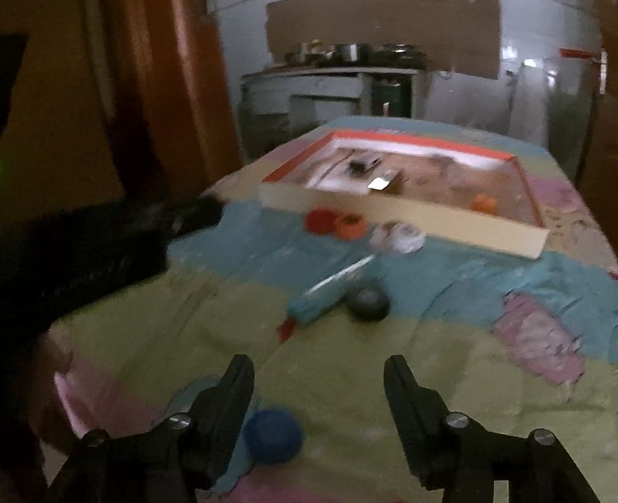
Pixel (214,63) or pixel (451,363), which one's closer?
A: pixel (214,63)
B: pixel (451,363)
B
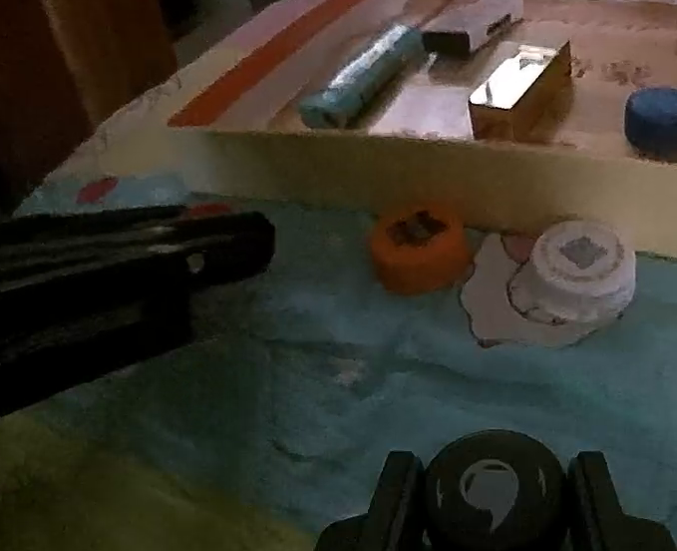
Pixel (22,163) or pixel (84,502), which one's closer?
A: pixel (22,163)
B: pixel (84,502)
B
